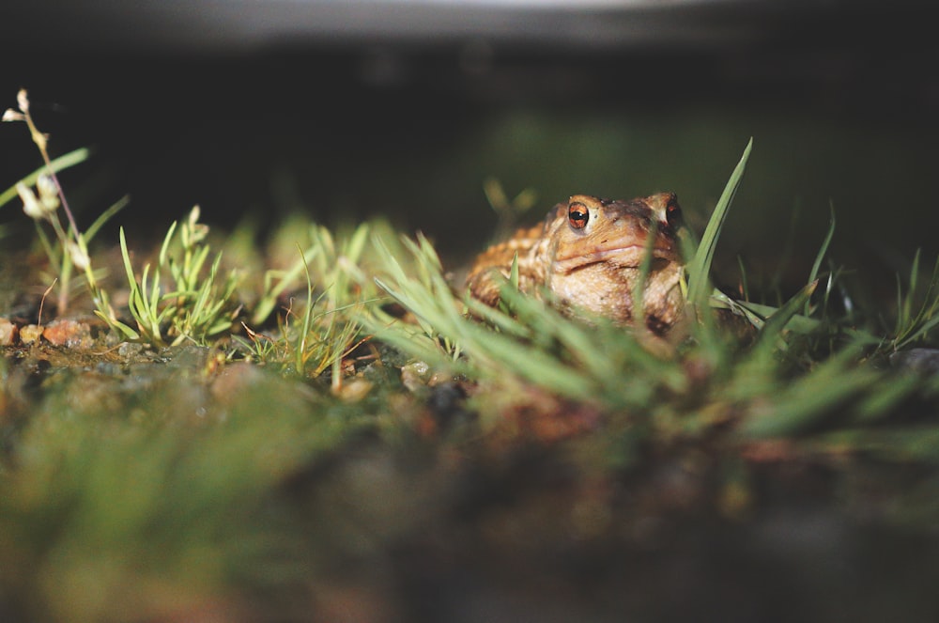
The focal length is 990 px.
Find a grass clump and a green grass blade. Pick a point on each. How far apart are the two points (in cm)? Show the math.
Grass clump: at (185, 295), depth ≈ 23.8 cm
Green grass blade: at (712, 236), depth ≈ 22.1 cm
Gap in the image plane ≈ 12.3 cm
Depth gap = 23.8 − 22.1 = 1.7 cm
Straight-line distance = √(gap in the image plane² + depth gap²) = √(12.3² + 1.7²) = 12.4 cm
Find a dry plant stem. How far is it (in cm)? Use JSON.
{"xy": [44, 152], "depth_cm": 22.9}
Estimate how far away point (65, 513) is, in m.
0.166
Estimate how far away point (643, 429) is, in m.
0.181
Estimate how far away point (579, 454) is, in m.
0.179
